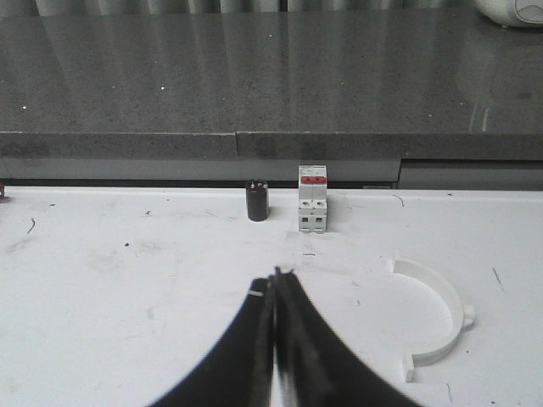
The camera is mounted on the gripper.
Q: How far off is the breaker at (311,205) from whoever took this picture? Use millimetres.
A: 525 mm
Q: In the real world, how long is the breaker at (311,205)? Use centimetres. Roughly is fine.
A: 9 cm
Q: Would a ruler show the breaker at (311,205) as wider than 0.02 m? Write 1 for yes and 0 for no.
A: 1
